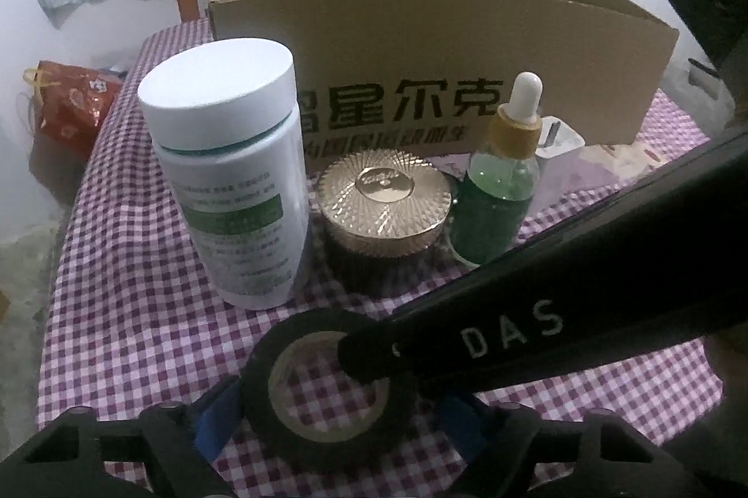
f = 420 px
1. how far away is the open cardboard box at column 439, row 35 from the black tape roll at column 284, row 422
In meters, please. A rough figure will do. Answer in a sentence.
The estimated distance from the open cardboard box at column 439, row 35 to the black tape roll at column 284, row 422 is 0.19 meters.
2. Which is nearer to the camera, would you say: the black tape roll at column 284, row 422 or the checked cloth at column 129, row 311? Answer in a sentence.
Looking at the black tape roll at column 284, row 422 and the checked cloth at column 129, row 311, what sits nearer the lens is the black tape roll.
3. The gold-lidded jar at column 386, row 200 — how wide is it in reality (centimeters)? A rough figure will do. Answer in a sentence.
To fit around the gold-lidded jar at column 386, row 200, the fingers should spread 5 centimeters.
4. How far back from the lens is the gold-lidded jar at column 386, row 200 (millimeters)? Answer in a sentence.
Measured from the camera, the gold-lidded jar at column 386, row 200 is 160 millimeters away.
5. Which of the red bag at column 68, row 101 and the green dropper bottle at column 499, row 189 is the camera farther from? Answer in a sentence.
Of the red bag at column 68, row 101 and the green dropper bottle at column 499, row 189, the one with the larger depth is the red bag.
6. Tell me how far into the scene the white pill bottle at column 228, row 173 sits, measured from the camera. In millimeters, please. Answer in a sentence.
The white pill bottle at column 228, row 173 is at a depth of 118 millimeters.
